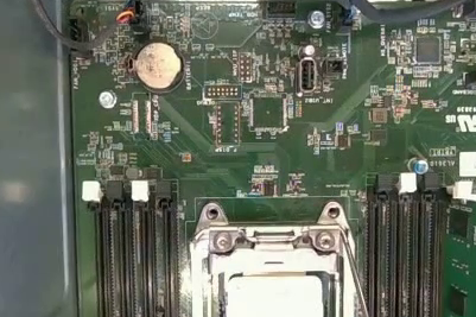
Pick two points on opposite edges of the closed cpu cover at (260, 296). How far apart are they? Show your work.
Physical span ≈ 7.9 cm
Endpoints: (191, 301), (360, 290)
Span in pixels = sqrt((360 - 191)^2 + (301 - 290)^2) = 169 px
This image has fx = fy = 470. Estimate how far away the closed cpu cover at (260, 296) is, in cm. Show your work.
Depth = focal length * physical span / span in pixels = 470 * 7.9 / 169 = 22.0 cm
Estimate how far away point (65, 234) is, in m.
0.208
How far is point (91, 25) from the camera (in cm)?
20.9
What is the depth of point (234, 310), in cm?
21.2
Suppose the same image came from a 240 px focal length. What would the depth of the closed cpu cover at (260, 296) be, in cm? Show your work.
Depth = focal length * physical span / span in pixels = 240 * 7.9 / 169 = 11.2 cm
